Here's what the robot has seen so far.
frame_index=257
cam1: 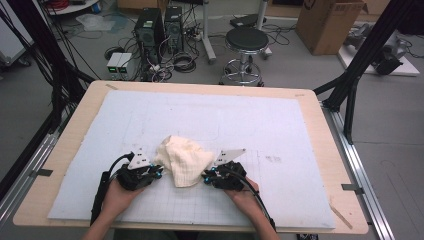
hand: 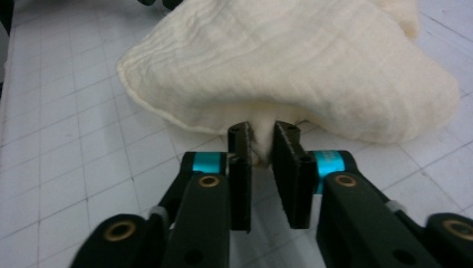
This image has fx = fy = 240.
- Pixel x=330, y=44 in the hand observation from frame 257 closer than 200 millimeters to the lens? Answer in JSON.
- {"estimate": true}
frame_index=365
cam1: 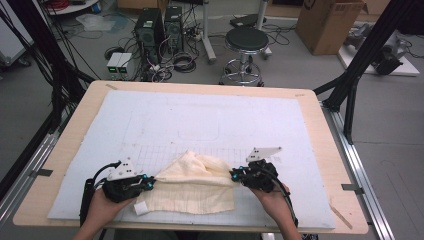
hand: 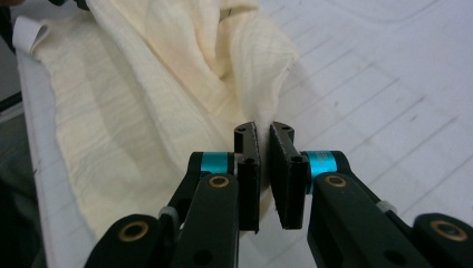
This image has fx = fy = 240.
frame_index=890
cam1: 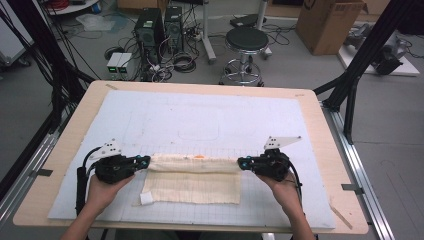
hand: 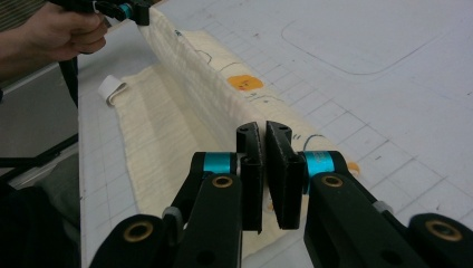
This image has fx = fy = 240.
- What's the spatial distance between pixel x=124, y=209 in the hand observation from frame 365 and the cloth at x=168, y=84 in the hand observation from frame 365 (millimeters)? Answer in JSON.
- {"estimate_mm": 89}
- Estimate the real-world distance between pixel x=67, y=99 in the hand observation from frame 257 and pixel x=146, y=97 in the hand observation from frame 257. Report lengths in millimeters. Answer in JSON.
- {"estimate_mm": 79}
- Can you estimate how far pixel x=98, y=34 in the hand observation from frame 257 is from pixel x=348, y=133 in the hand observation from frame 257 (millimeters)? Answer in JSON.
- {"estimate_mm": 197}
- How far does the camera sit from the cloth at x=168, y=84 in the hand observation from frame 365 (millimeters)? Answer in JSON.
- {"estimate_mm": 176}
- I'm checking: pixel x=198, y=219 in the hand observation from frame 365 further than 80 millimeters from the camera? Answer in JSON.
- {"estimate": false}
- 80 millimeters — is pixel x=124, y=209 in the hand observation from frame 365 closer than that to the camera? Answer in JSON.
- {"estimate": false}
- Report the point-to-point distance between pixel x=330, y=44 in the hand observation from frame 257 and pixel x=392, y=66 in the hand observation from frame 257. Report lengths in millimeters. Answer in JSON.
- {"estimate_mm": 27}
